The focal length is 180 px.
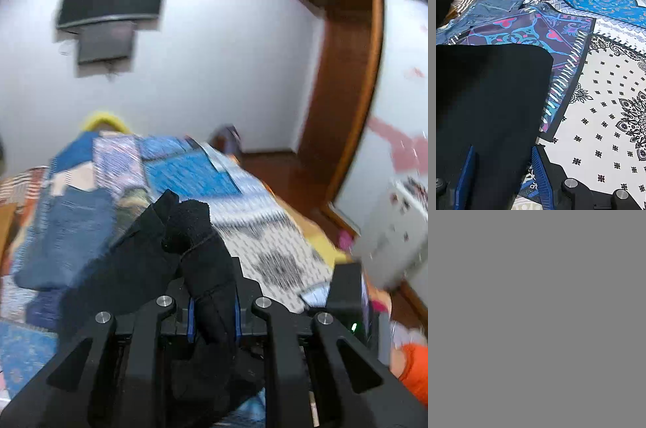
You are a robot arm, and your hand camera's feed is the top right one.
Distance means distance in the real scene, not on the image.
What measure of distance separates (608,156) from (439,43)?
0.43 meters

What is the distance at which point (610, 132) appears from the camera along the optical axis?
16.0cm

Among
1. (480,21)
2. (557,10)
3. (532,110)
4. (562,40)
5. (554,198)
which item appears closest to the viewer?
(554,198)

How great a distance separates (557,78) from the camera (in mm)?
207

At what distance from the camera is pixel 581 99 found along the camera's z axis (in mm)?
187

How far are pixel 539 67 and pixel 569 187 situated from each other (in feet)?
0.44

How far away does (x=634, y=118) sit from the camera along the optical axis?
0.18 meters

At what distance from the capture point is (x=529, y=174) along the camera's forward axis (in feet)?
0.39

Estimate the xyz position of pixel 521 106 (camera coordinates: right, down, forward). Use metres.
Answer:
(-0.017, 0.001, 0.150)

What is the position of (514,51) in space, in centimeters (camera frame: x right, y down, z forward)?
(-2.9, -6.1, 19.2)

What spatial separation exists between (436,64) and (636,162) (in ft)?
0.77

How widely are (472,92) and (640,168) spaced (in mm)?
171

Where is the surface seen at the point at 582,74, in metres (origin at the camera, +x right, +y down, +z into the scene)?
(0.054, -0.039, 0.220)

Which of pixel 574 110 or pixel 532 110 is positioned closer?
pixel 532 110

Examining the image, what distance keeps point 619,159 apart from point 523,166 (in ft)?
0.28

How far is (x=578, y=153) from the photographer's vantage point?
0.449ft

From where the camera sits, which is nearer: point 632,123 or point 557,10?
point 632,123

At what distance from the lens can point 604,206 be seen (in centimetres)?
7.1

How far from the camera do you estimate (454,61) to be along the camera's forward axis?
7.02 inches

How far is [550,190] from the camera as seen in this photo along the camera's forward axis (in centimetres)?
7.6

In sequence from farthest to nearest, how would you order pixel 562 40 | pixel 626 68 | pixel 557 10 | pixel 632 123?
pixel 557 10
pixel 562 40
pixel 626 68
pixel 632 123

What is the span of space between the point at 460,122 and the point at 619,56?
9.34 inches
